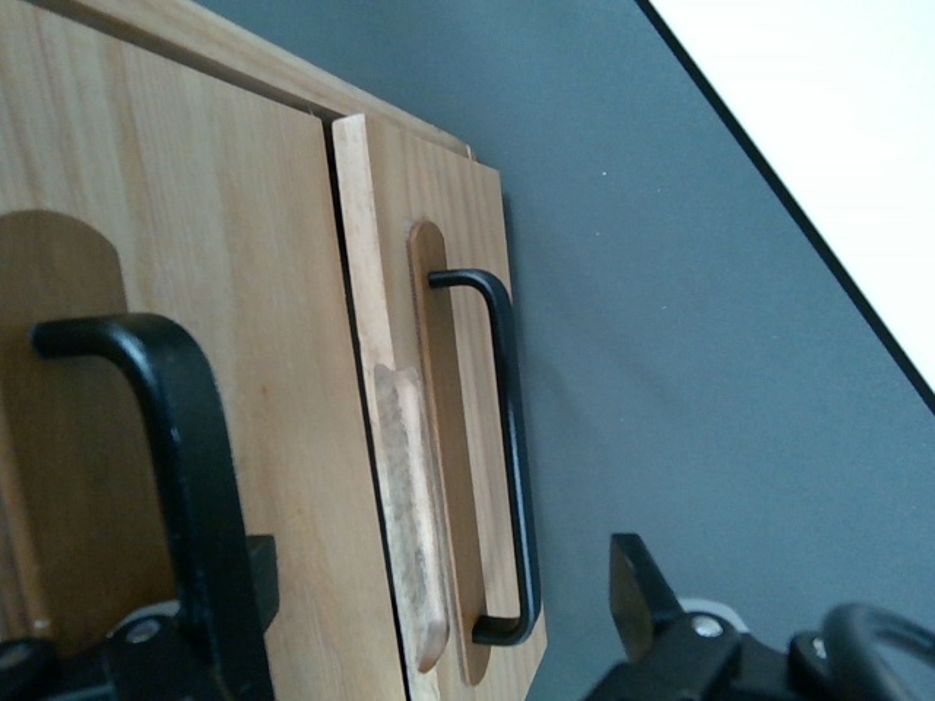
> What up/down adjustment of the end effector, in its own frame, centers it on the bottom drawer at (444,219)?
up: 10.0cm
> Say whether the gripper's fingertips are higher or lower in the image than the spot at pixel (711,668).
higher
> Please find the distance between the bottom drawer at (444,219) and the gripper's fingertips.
15.5cm
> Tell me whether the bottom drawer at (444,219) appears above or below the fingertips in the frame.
above
